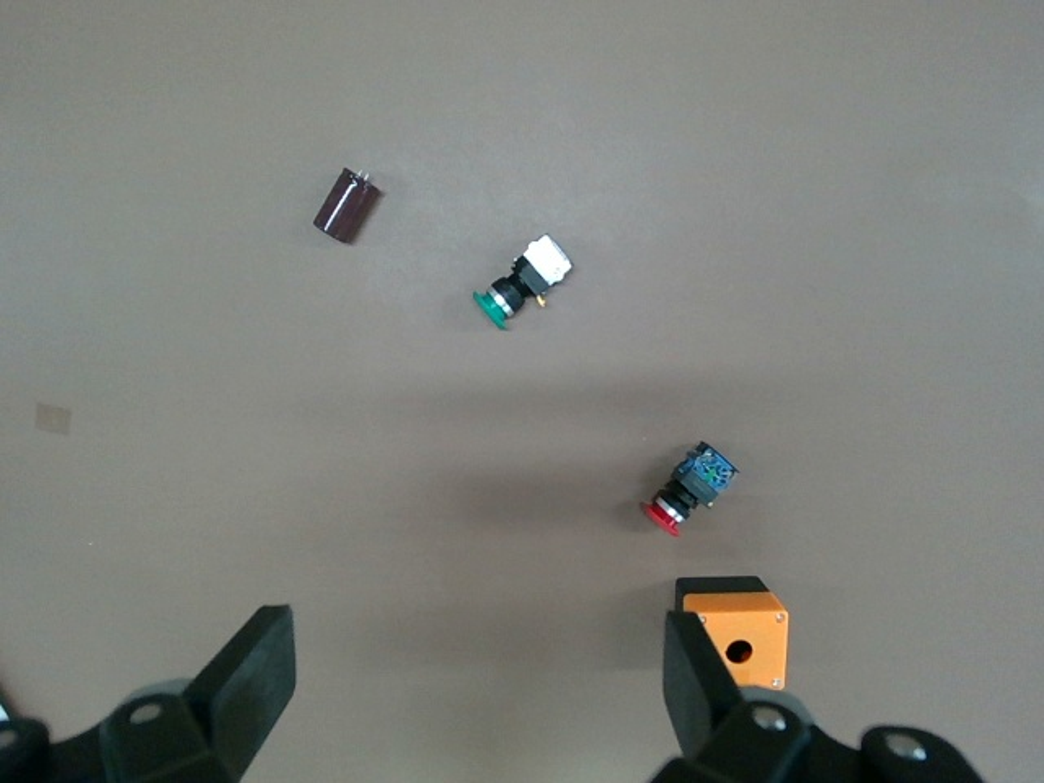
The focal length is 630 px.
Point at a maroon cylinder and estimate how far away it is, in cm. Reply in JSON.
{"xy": [353, 196], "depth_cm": 48.8}
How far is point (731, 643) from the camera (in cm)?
52.1
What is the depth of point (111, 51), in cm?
49.3
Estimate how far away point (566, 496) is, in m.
0.554
